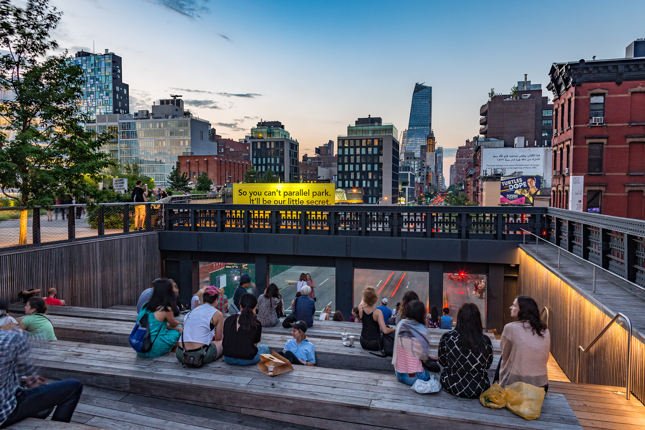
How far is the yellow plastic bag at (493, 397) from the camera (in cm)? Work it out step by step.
Edges: (494, 382), (494, 408)
Physical size ≈ 28.3 cm
Size in the image = 408 − 382 = 26 px
Focal length ≈ 380 px
Distance from the camera = focal length × physical size / size in the image = 380 × 28.3 / 26 = 413.6 cm
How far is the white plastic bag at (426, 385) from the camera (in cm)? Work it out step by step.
Edges: (413, 390), (438, 381)
Physical size ≈ 31.3 cm
Size in the image = √((438 − 413)² + (390 − 381)²) = 27 px
Distance from the camera = focal length × physical size / size in the image = 380 × 31.3 / 27 = 440.5 cm
